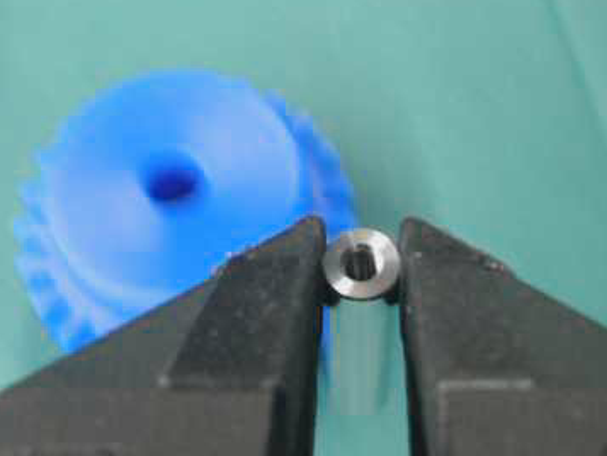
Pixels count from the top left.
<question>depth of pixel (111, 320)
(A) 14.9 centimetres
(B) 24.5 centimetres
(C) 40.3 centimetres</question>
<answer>(B) 24.5 centimetres</answer>
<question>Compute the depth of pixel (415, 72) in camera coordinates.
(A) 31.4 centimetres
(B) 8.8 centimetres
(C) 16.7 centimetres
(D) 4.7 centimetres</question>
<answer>(A) 31.4 centimetres</answer>
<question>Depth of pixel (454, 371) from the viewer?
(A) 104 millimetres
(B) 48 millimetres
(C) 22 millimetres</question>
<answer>(A) 104 millimetres</answer>
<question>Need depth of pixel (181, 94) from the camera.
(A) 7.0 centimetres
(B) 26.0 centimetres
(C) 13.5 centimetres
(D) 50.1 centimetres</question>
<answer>(B) 26.0 centimetres</answer>
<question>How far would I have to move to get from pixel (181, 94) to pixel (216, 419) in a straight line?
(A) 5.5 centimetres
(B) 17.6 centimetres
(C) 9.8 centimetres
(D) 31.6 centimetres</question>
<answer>(B) 17.6 centimetres</answer>
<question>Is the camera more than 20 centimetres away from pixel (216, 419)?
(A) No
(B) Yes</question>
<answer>(A) No</answer>
